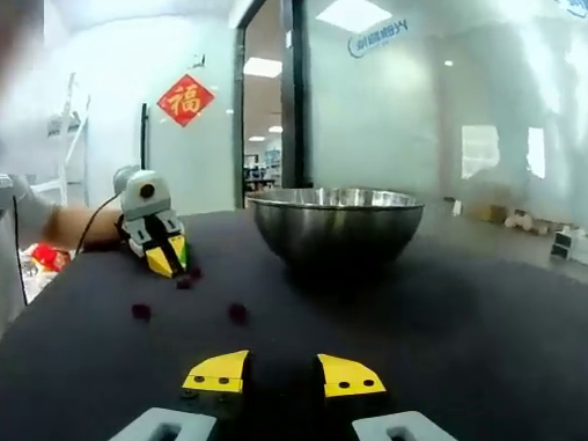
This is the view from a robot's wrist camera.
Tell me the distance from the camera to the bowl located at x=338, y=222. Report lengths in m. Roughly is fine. 0.19 m
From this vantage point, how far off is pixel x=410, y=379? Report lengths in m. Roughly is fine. 0.11 m
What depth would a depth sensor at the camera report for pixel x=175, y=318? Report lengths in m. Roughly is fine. 0.17 m
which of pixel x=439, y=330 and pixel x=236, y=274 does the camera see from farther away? pixel x=236, y=274
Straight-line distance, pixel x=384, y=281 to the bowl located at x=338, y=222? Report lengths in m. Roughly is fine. 0.11 m
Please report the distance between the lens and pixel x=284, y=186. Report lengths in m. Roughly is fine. 1.04 m
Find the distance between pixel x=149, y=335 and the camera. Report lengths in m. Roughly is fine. 0.15 m
